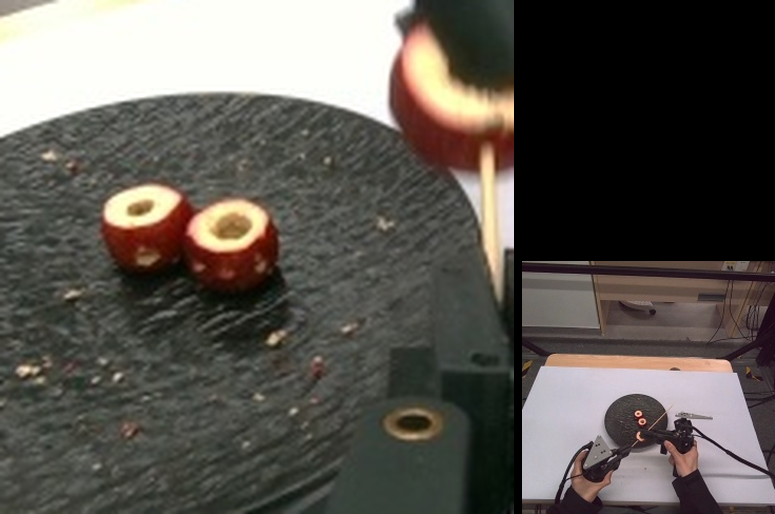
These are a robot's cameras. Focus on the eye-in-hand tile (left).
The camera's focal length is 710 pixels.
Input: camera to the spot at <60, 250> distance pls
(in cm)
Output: 26.8 cm
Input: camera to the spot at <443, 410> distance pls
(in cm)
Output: 7.1 cm
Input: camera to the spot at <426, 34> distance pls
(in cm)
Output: 12.2 cm
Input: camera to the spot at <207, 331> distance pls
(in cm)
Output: 22.8 cm
